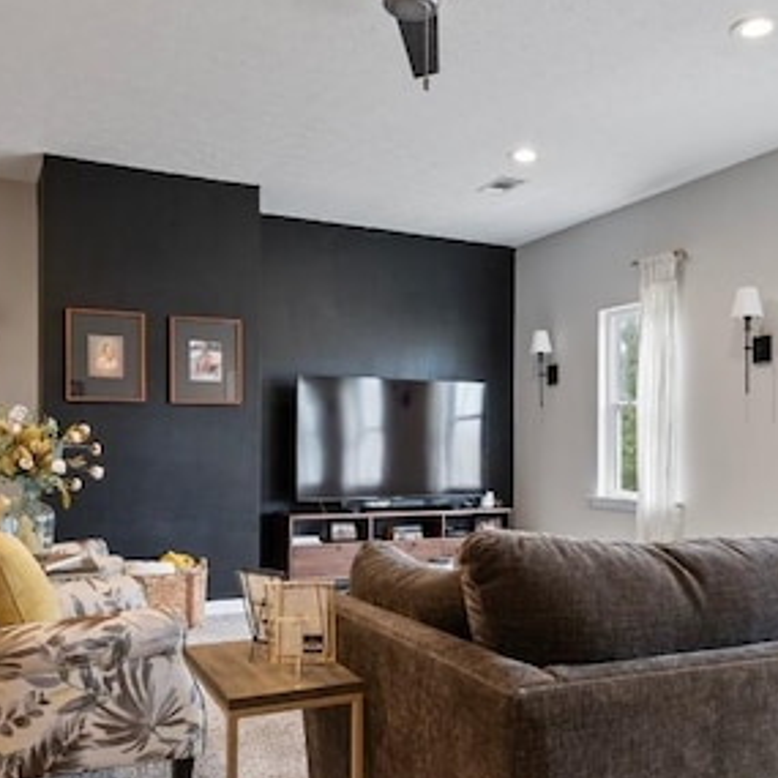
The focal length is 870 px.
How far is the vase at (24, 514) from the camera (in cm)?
360.9
